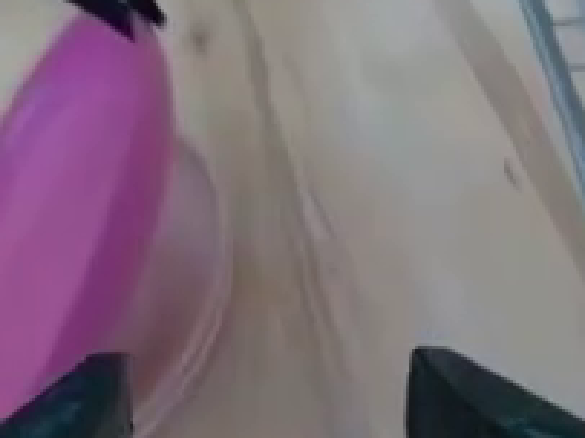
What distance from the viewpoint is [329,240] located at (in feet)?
1.373

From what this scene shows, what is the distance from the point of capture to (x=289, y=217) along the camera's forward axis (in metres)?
0.432

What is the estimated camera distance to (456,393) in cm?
9.6

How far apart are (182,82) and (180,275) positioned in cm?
12.6

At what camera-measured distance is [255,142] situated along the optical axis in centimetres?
46.6

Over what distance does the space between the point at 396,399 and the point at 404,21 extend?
0.203 meters

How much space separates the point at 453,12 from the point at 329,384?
203 millimetres

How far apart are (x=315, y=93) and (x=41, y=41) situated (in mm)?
198

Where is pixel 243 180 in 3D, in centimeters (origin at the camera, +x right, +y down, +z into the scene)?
(-2.5, -1.9, 45.3)

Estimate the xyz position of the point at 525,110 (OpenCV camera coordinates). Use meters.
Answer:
(0.100, -0.047, 0.427)

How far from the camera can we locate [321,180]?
0.439 m

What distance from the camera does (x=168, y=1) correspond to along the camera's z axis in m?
0.551

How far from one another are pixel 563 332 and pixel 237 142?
0.607 feet

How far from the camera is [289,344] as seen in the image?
395 mm

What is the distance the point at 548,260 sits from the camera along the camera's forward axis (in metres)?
0.382

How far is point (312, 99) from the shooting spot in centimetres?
47.0

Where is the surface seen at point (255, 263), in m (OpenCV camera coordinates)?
(-0.019, 0.020, 0.424)

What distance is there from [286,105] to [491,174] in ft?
0.369
